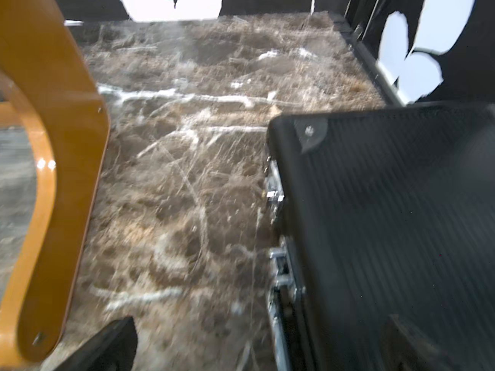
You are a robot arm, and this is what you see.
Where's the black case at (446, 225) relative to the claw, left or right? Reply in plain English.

For alignment with the black case at (446, 225), the direction of travel is right.

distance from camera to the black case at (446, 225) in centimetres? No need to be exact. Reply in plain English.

Looking through the camera, the black case at (446, 225) is about 14 centimetres away.

